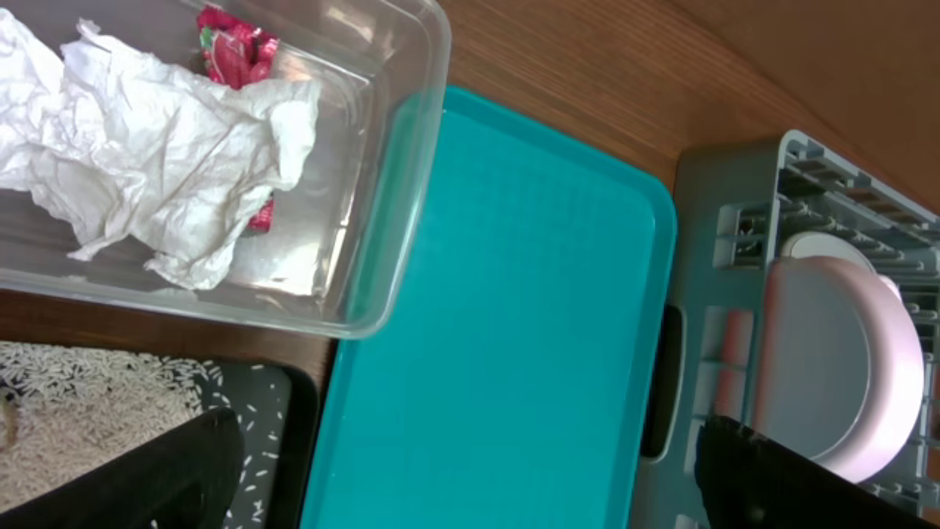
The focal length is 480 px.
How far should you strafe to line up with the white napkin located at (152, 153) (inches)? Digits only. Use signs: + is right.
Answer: -6.4
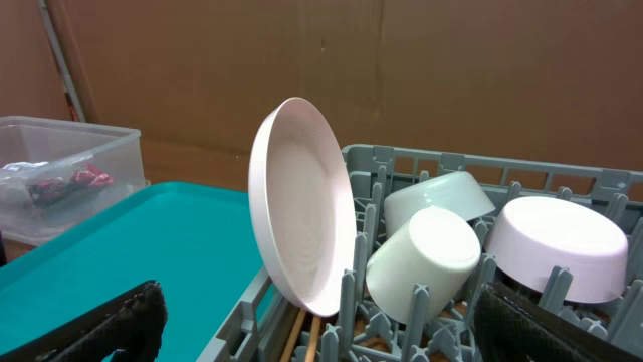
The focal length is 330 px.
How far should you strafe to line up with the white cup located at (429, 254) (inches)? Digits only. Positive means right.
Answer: 3.0
